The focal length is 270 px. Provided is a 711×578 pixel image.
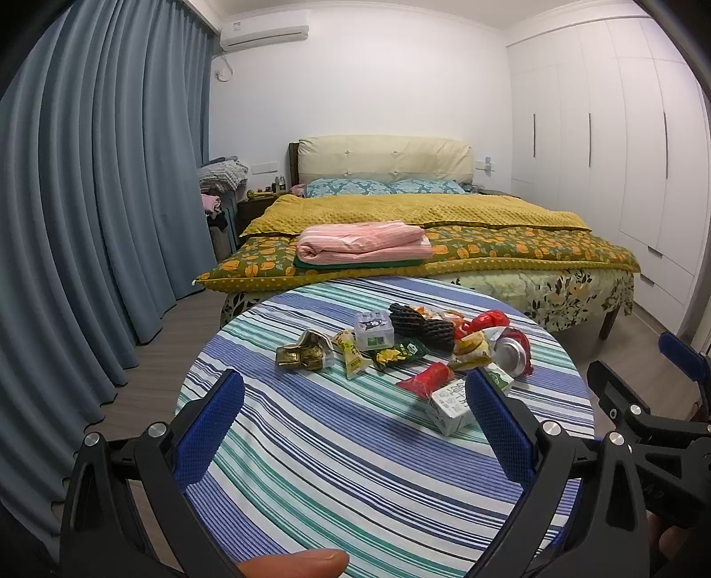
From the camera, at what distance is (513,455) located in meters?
0.065

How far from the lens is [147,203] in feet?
3.869

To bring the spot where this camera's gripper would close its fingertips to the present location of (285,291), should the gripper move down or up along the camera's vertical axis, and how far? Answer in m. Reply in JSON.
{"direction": "up", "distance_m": 0.054}

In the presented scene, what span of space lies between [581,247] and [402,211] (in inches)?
31.23

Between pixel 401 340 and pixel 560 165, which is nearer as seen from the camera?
pixel 401 340

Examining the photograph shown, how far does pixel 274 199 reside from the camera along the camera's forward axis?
225.6 centimetres

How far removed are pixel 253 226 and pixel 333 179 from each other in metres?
1.342

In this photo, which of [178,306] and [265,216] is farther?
[178,306]

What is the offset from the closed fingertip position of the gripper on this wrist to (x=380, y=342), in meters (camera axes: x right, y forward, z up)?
(0.041, 0.285, -0.032)

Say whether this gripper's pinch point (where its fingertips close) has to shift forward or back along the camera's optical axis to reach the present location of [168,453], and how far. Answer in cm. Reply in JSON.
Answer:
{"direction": "back", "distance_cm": 7.2}

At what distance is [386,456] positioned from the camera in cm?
27.3

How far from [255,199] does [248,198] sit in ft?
0.289

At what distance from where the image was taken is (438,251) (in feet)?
2.410

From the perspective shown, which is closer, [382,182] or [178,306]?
[178,306]

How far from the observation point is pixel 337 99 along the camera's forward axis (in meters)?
2.041

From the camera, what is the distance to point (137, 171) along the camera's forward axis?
104.6 cm

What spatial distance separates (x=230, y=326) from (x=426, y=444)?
0.426 metres

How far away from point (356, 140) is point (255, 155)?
0.970 meters

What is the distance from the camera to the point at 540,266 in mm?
745

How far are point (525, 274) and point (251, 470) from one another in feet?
2.883

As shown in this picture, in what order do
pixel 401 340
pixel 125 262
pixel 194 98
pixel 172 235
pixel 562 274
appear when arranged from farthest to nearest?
pixel 194 98 → pixel 172 235 → pixel 125 262 → pixel 562 274 → pixel 401 340

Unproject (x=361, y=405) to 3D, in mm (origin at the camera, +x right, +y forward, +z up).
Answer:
(10, 342, -142)

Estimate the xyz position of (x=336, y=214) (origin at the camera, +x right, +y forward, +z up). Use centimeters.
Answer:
(-6.9, 106.6, 33.8)

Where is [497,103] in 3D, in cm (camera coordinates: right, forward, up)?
(156.0, 208.5, 211.3)

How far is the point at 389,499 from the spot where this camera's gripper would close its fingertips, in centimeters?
19.8

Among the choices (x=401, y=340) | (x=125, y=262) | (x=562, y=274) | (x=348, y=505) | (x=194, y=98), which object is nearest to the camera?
(x=348, y=505)

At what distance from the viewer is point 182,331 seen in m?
1.299
